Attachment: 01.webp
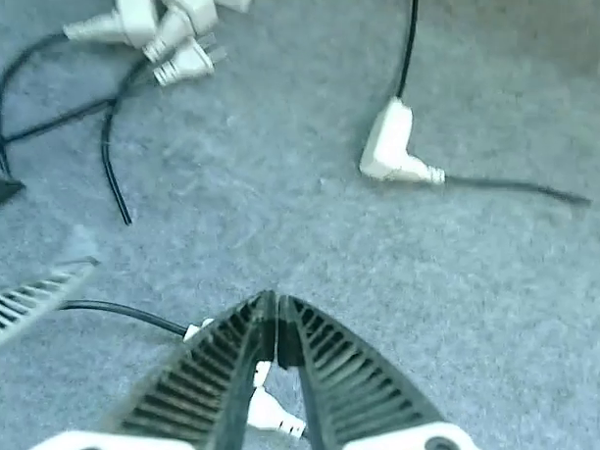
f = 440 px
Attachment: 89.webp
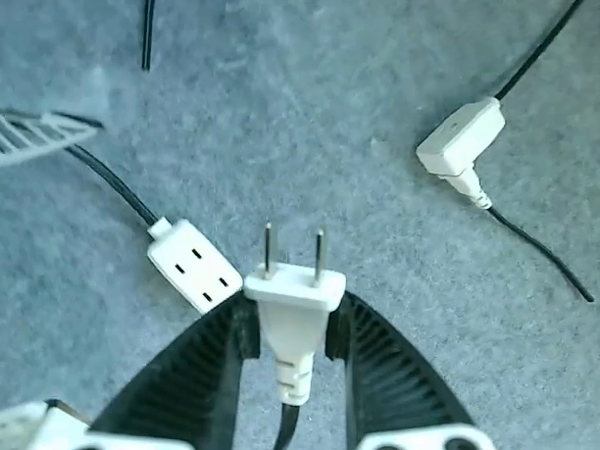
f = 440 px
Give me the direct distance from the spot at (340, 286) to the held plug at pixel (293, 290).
Roughly 1.3 centimeters.
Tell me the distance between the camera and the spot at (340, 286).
Roughly 12.2 centimeters.
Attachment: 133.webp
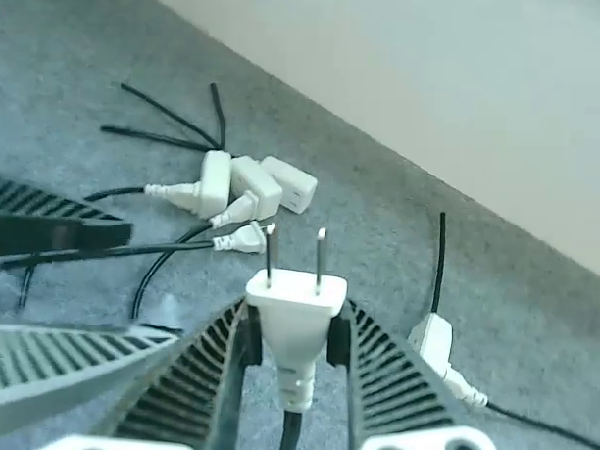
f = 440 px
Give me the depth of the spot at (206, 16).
Roughly 51.6 centimeters.
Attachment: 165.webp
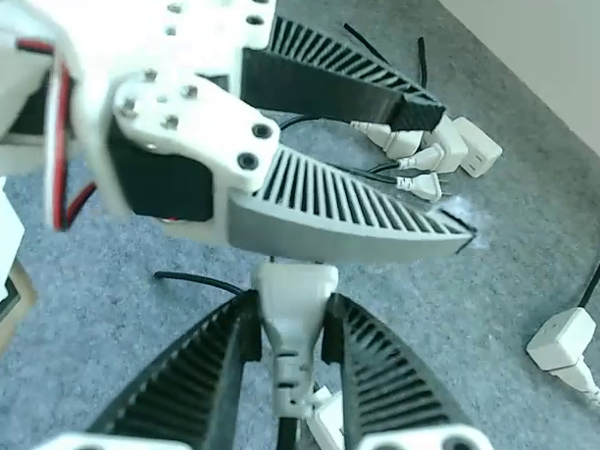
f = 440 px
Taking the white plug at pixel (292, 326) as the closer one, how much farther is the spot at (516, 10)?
Roughly 34.7 centimeters.
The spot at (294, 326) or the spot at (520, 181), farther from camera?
The spot at (520, 181).
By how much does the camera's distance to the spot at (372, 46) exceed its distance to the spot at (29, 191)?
Roughly 17.7 centimeters.
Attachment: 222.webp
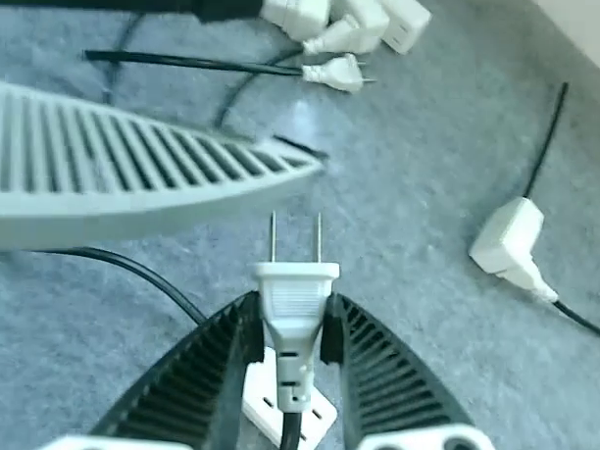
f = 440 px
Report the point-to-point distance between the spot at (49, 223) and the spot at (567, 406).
Roughly 31.0 centimeters.
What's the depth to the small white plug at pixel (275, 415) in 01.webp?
Roughly 28.3 centimeters.
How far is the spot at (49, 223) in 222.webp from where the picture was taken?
Roughly 6.4 centimeters.
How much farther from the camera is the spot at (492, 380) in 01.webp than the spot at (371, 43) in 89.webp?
5.2 centimeters.
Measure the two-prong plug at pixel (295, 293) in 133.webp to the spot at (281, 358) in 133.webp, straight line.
Roughly 2.2 centimeters.
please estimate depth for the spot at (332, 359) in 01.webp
Roughly 10.1 centimeters.
